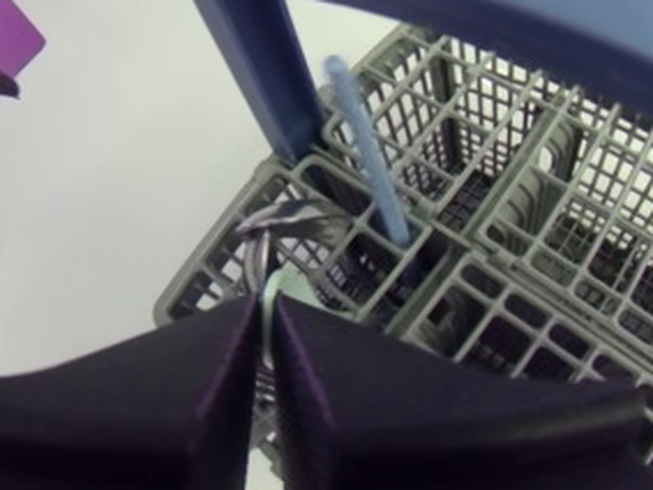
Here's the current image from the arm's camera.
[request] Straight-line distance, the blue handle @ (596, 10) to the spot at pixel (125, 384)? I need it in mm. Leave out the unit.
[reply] 59
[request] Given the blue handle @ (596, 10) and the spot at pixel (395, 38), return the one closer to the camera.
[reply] blue handle @ (596, 10)
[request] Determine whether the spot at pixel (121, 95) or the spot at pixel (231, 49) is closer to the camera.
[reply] spot at pixel (231, 49)
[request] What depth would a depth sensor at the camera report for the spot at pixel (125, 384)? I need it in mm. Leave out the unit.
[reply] 50
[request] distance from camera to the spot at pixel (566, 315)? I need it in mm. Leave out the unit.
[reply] 123
